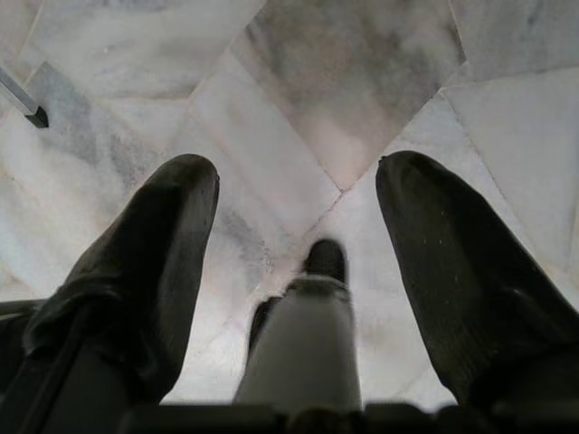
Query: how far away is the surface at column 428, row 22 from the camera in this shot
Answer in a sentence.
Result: That's 57.9 cm.
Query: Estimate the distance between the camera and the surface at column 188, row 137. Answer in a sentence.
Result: I'd say 62.9 cm.
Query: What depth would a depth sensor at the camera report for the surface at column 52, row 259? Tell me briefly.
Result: About 67.0 cm.
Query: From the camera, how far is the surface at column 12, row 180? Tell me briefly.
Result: Depth: 66.3 cm.
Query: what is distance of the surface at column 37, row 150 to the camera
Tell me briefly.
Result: Approximately 65.4 cm.
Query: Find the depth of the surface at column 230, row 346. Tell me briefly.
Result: Approximately 65.1 cm.
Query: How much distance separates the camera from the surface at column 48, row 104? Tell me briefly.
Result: Close to 64.4 cm.
